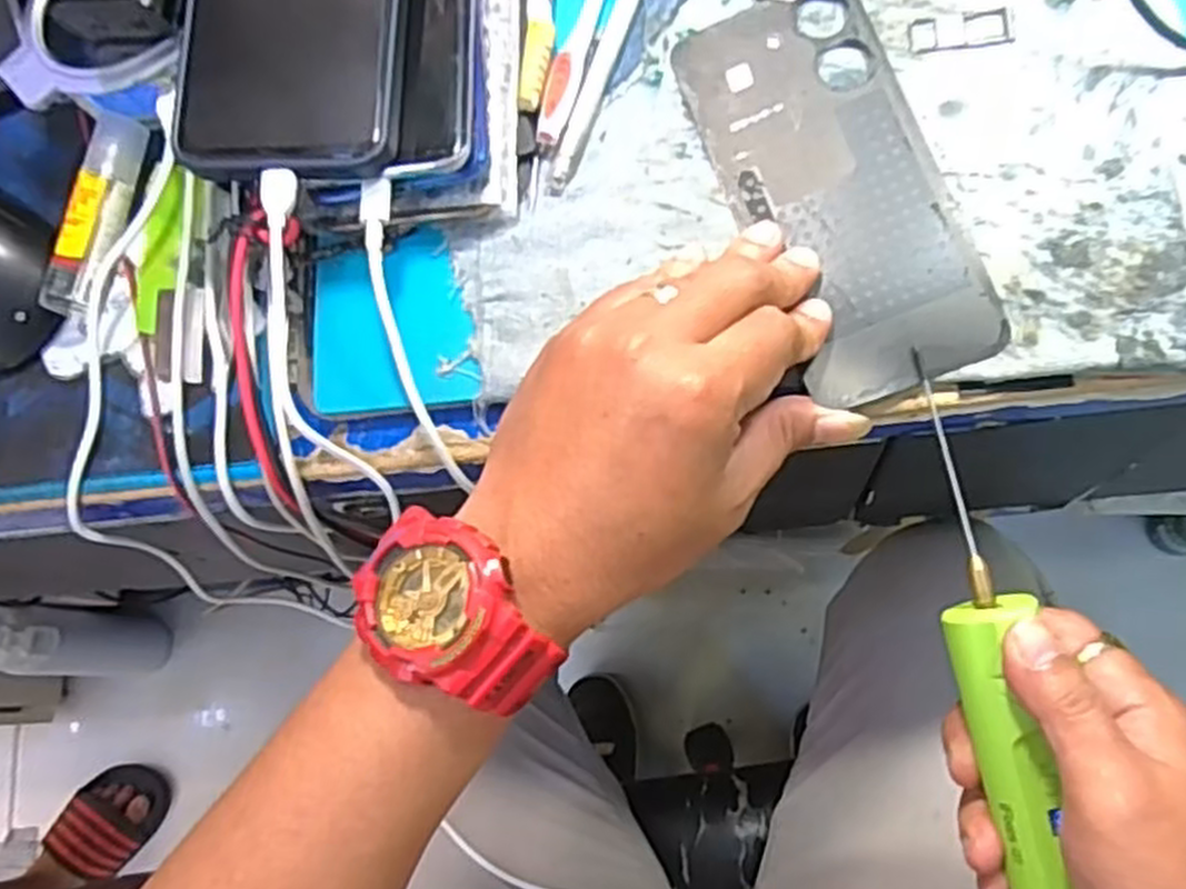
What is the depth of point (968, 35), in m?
0.328
